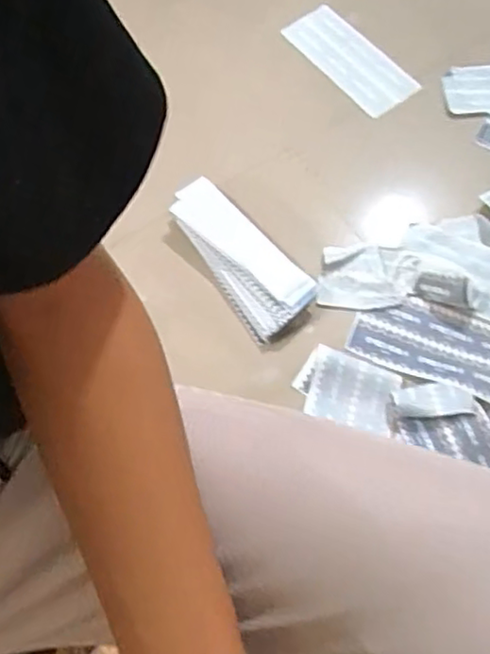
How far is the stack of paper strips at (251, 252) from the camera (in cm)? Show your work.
Edge pixels: (174, 194), (301, 315)
True size ≈ 35.2 cm
Apparent size = √((301 − 174)² + (315 − 194)²) = 175 px
Focal length ≈ 650 px
Depth = focal length × true size ÷ apparent size = 650 × 35.2 ÷ 175 = 130.7 cm
